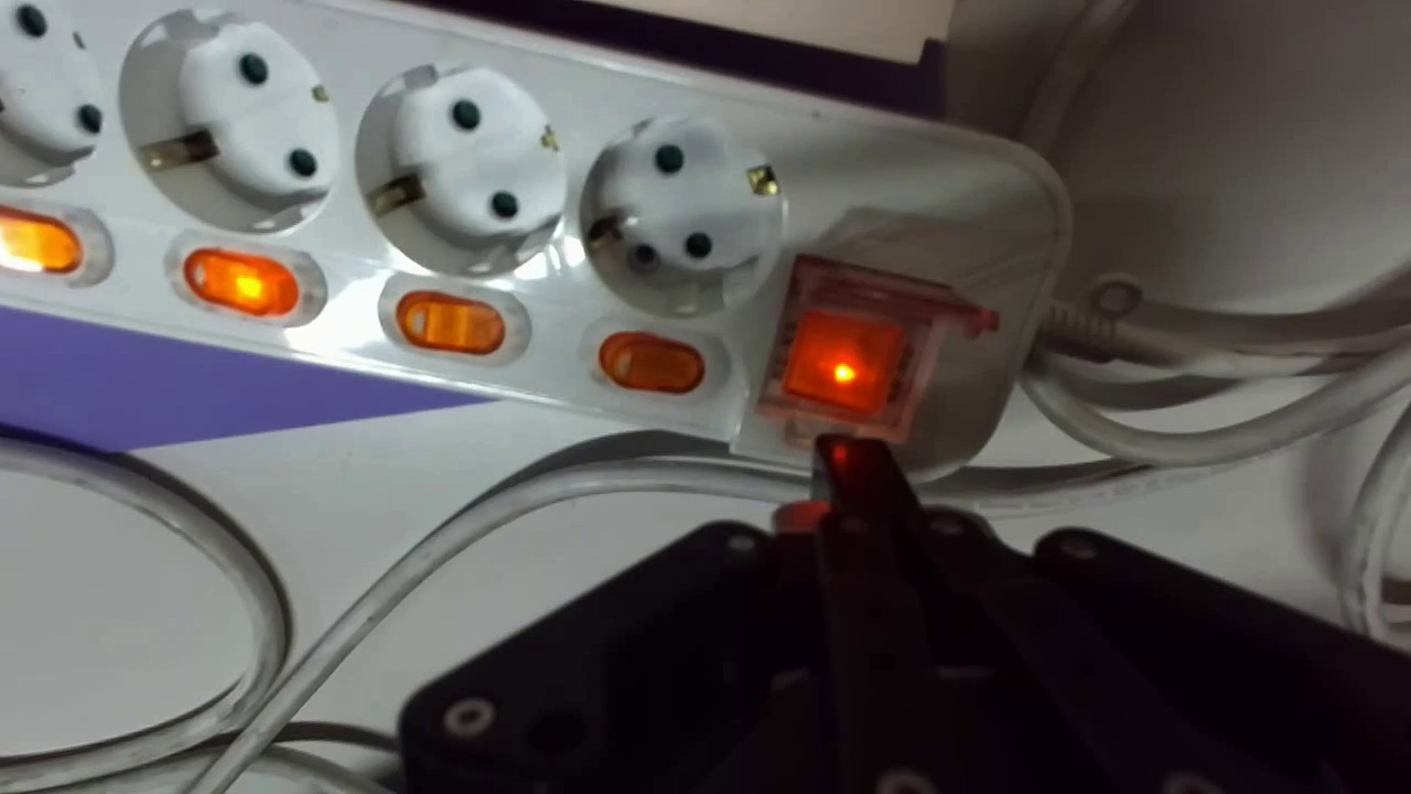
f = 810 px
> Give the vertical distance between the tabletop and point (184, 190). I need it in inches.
1.4
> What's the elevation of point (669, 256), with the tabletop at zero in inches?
1.0
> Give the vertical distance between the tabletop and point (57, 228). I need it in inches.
1.5
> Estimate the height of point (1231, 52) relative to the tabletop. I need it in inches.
0.0
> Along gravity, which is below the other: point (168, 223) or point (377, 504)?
point (377, 504)
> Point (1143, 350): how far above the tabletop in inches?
0.8
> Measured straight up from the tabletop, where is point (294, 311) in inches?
1.5
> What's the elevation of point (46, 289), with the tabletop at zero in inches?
1.5
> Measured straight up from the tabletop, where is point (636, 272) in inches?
1.2
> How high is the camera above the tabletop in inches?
7.8
